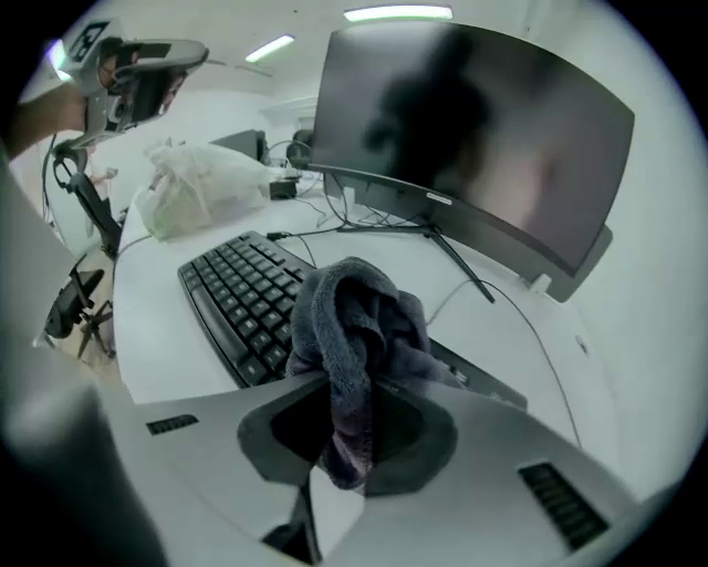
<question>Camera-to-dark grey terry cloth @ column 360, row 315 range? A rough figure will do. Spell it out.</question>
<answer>Nine centimetres.</answer>
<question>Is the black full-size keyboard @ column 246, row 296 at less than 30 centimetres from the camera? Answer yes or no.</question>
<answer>Yes.</answer>
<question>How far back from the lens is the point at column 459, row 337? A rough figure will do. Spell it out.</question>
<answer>Eighteen centimetres.</answer>
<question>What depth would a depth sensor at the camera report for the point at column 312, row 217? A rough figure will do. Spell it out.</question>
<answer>Thirty-eight centimetres.</answer>
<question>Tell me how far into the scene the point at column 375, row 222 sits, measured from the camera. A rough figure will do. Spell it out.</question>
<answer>Forty-one centimetres.</answer>
